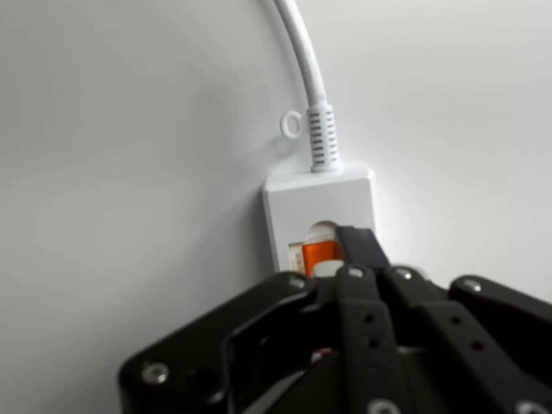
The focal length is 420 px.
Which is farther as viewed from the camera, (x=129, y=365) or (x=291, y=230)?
(x=291, y=230)

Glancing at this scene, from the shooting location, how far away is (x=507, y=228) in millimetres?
224

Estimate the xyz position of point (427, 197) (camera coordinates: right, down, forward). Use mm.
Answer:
(80, -5, 221)

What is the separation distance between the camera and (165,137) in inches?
8.61

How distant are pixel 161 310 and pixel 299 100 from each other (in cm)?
13.8

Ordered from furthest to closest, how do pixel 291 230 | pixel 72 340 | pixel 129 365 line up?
1. pixel 72 340
2. pixel 291 230
3. pixel 129 365

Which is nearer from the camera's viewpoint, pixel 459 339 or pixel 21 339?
pixel 459 339

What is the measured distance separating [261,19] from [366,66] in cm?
5.6

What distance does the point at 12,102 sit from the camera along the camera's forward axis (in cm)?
21.8

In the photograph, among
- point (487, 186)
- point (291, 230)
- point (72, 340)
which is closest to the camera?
point (291, 230)

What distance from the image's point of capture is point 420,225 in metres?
0.225

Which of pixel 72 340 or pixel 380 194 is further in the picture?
pixel 72 340

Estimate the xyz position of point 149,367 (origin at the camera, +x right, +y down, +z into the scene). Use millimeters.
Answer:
(-26, 33, 87)

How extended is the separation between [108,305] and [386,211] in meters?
0.163

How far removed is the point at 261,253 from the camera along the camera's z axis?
0.753 feet

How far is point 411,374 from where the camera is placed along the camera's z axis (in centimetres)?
8.7

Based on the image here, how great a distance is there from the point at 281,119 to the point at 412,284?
118 millimetres

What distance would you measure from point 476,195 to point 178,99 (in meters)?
0.162

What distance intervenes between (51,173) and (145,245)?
0.062 metres

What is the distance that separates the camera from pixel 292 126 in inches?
8.44

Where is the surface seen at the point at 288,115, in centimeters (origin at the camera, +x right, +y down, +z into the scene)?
(0.7, -4.6, 21.1)

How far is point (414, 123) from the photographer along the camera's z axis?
0.702 feet

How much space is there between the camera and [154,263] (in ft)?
0.764
